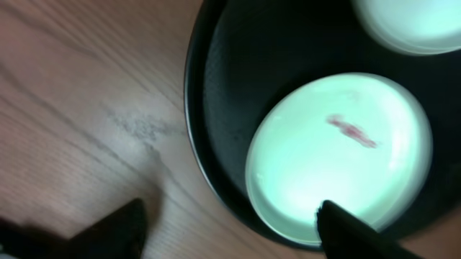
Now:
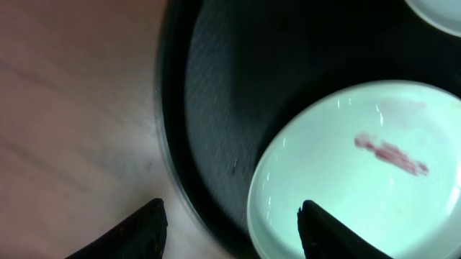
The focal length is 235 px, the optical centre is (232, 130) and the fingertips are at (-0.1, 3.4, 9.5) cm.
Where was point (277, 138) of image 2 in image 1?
[271, 116]
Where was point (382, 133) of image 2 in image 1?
[346, 114]
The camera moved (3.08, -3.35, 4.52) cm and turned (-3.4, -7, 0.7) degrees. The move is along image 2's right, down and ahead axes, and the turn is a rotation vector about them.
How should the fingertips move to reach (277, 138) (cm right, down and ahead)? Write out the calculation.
Match in image 1: (271, 116)
Lens distortion: small
Without the rotation = (271, 116) rotated by (3.4, 7, -0.7) degrees = (301, 101)
Shift in y = 101 - 138 = -37 px
Pixels from centre = 101 - 130 = -29 px
Depth = (focal length · move down - pixels from centre · move ahead) / shift = (235 · (-3.35) - (-29) · 4.52) / (-37) = (-787.25 - (-131.08)) / (-37) = -656.17 / (-37) = 17.7 cm
Right of the camera = (x - centre x) · depth / focal length = (277 - 232) · 17.7 / 235 = 3.4 cm
Down from the camera = (y - centre y) · depth / focal length = (138 - 130) · 17.7 / 235 = 0.6 cm
Offset = (right, down, depth) - fingertips = (3.4, 0.6, 17.7) - (-0.1, 3.4, 9.5) = (3.5, -2.8, 8.2) cm
Would the fingertips close on that exact spot? no
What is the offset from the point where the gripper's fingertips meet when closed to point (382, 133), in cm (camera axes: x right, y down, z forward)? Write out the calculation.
Match in image 1: (346, 114)
Lens distortion: small
Without the rotation = (346, 114) rotated by (3.4, 7, -0.7) degrees = (384, 97)
Shift in y = 97 - 133 = -36 px
Pixels from centre = 97 - 130 = -33 px
Depth = (focal length · move down - pixels from centre · move ahead) / shift = (235 · (-3.35) - (-33) · 4.52) / (-36) = (-787.25 - (-149.16)) / (-36) = -638.09 / (-36) = 17.7 cm
Right of the camera ≈ 11.5 cm
Down from the camera ≈ 0.3 cm
Offset = (right, down, depth) - fingertips = (11.5, 0.3, 17.7) - (-0.1, 3.4, 9.5) = (11.6, -3.1, 8.2) cm
Would the fingertips close on that exact spot? no
